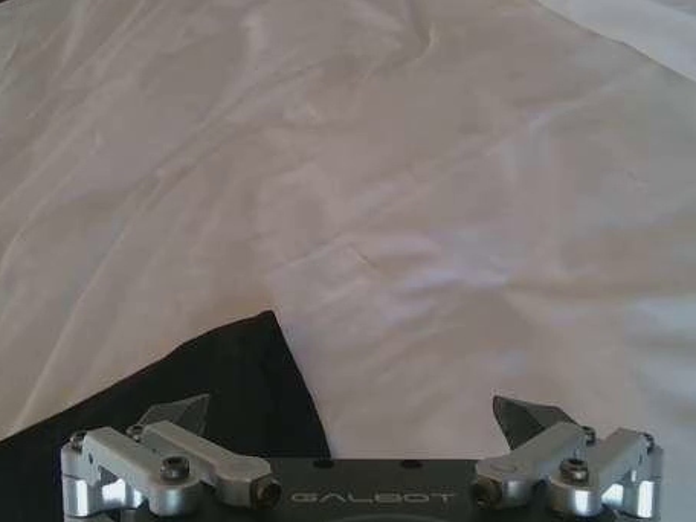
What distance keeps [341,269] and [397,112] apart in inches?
6.52

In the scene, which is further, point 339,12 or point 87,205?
point 339,12

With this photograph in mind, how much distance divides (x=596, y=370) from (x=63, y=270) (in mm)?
407

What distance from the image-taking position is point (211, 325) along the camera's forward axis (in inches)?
15.59

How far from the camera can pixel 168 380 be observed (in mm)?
338

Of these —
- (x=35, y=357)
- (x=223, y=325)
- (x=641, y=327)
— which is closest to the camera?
(x=641, y=327)

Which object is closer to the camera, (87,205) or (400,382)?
(400,382)

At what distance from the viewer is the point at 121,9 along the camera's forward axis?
99.0 cm

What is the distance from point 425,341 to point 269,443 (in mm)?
102

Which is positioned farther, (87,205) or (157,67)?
(157,67)

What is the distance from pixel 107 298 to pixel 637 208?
0.366 metres

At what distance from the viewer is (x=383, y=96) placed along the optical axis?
51.7 centimetres

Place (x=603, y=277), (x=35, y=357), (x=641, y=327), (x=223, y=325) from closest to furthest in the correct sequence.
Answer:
(x=641, y=327)
(x=603, y=277)
(x=223, y=325)
(x=35, y=357)

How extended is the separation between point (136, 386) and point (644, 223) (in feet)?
0.994

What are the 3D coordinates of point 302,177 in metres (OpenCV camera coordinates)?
(-0.037, -0.067, 0.480)

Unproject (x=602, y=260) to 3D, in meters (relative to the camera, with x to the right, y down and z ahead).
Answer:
(0.138, 0.000, 0.329)

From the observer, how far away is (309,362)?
35.2cm

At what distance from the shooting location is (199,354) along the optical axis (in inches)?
13.52

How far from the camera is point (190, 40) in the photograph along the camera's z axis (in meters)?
0.769

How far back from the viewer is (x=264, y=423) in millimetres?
313

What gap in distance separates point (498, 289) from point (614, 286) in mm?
60

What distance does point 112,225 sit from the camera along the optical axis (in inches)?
20.26

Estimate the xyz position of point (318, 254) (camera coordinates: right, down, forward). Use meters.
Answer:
(-0.021, -0.005, 0.414)
